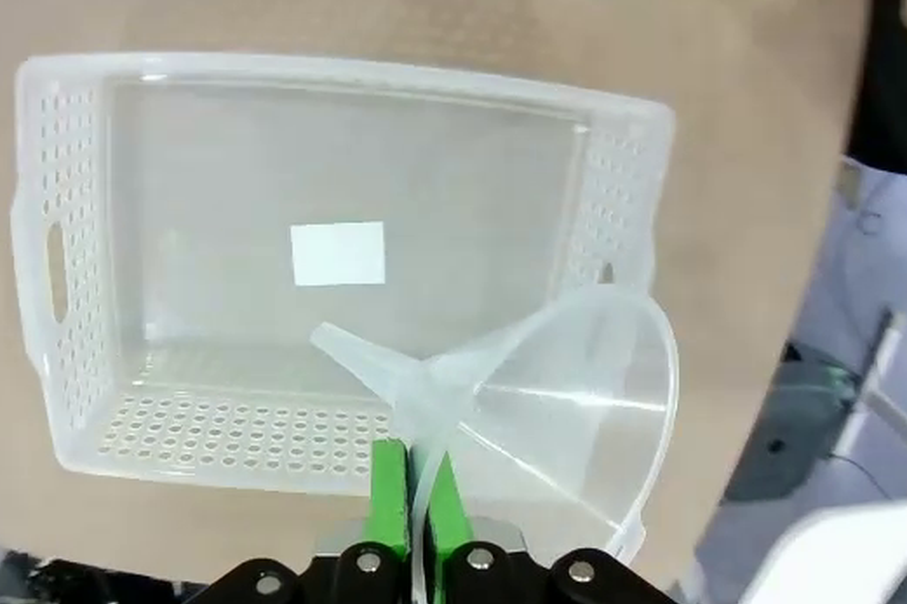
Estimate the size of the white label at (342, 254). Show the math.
True size: about 5.0 cm
Endpoints: (293, 254), (383, 254)
Size in pixels = 383 - 293 = 90 px
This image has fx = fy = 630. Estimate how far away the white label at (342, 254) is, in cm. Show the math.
Distance from the camera = focal length * true size / size in pixels = 630 * 5.0 / 90 = 35.0 cm
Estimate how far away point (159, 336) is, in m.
0.36
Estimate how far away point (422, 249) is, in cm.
34.7
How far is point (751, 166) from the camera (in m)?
0.33
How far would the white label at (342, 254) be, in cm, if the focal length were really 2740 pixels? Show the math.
Distance from the camera = focal length * true size / size in pixels = 2740 * 5.0 / 90 = 152.2 cm
